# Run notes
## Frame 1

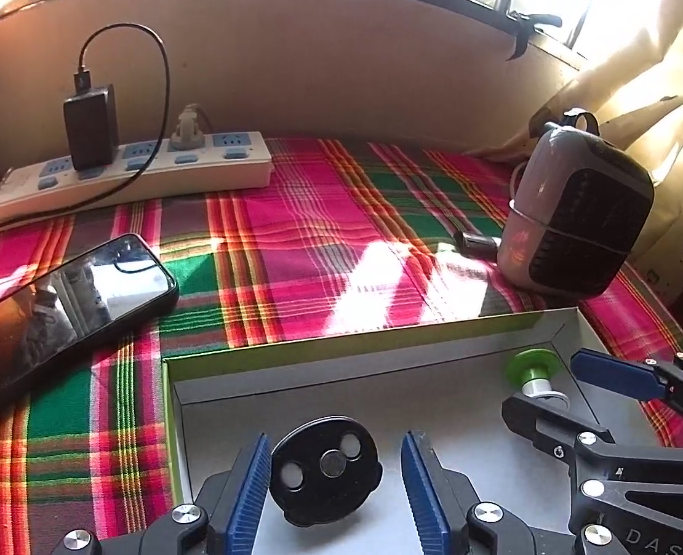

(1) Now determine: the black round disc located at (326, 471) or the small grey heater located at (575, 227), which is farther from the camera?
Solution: The small grey heater
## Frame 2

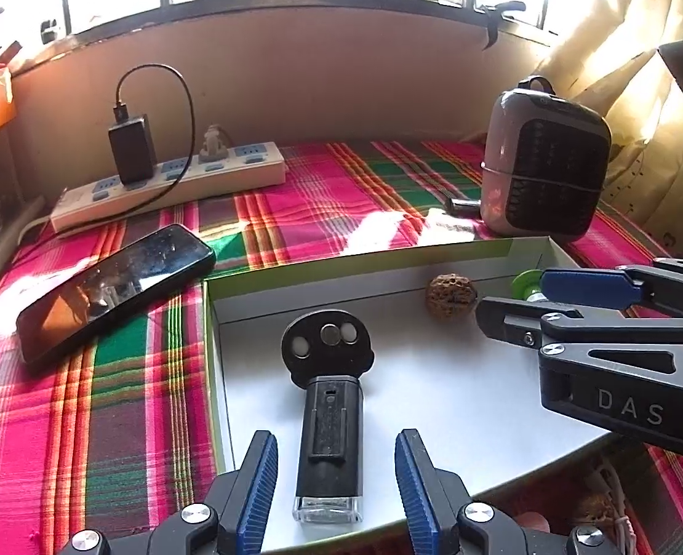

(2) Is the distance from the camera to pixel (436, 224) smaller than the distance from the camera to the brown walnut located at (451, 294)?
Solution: No
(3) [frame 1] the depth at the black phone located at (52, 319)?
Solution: 165 mm
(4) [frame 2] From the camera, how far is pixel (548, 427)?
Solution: 171 mm
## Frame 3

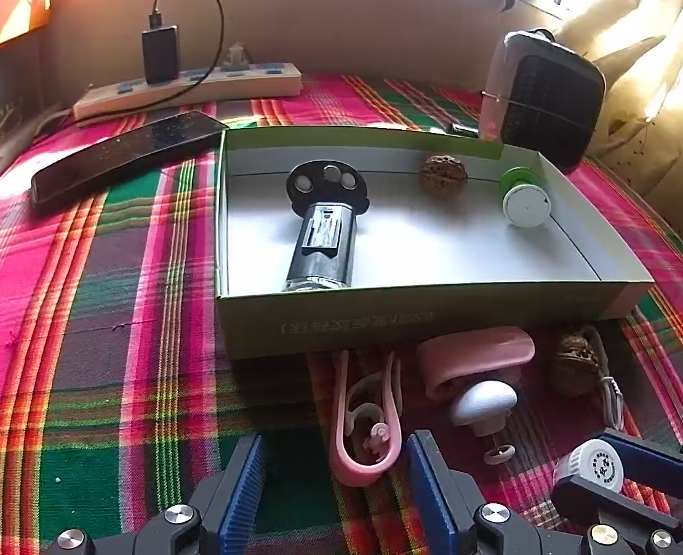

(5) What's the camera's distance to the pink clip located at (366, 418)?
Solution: 130 mm
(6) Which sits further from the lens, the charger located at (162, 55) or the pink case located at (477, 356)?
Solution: The charger
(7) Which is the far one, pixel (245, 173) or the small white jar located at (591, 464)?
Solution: Pixel (245, 173)
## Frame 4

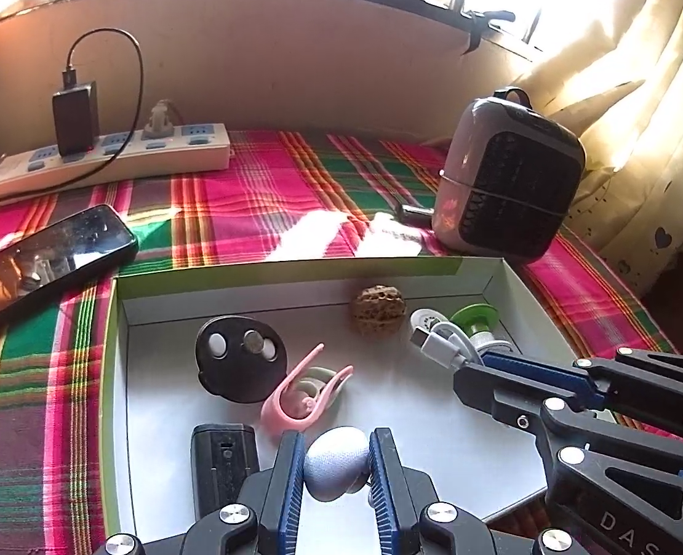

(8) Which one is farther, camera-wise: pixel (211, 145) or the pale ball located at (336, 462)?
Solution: Pixel (211, 145)
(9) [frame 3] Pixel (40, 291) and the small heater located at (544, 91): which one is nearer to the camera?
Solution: Pixel (40, 291)
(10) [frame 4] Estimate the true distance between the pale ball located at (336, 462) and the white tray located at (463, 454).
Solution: 98 mm
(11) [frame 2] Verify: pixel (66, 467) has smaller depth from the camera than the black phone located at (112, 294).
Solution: Yes
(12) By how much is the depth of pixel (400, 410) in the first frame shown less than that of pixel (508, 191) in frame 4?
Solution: 93 mm
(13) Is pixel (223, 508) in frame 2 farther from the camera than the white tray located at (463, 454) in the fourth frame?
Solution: No
